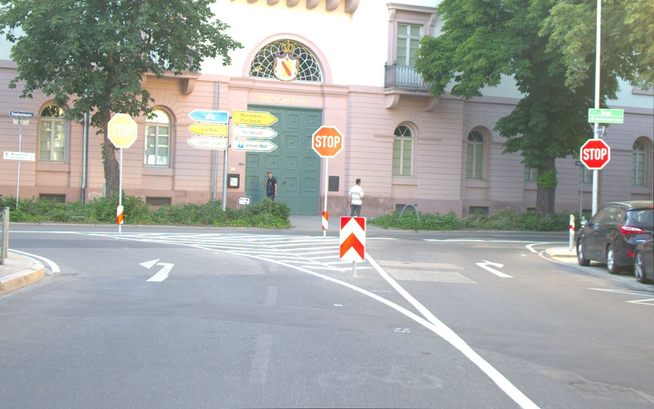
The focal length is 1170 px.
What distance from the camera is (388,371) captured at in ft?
32.8

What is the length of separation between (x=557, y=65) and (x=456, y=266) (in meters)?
22.5

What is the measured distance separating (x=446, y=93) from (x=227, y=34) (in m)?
10.6

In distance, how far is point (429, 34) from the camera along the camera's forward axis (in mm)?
50704

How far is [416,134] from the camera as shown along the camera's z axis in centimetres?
5083

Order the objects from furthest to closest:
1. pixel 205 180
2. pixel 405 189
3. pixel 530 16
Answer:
pixel 405 189
pixel 205 180
pixel 530 16

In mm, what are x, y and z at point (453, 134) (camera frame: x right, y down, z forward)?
(5642, -2854, 51079)

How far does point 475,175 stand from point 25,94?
20000mm

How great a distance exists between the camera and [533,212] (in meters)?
47.5

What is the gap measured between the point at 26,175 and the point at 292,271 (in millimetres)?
25770

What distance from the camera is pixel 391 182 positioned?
1965 inches

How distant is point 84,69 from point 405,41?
45.3ft

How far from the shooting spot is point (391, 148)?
4982 cm

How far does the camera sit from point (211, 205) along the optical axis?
42567 millimetres

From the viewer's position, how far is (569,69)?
141 feet

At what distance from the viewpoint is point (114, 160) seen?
148 feet

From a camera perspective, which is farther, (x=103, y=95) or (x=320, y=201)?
(x=320, y=201)

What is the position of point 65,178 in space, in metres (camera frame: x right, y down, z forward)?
(-10.03, -0.83, 45.16)

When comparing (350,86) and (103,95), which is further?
(350,86)

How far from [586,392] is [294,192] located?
39.9 meters

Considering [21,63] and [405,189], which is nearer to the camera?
[21,63]

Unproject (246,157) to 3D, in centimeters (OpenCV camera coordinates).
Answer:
(-320, -175, 4773)

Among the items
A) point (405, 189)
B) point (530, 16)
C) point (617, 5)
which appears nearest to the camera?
point (617, 5)
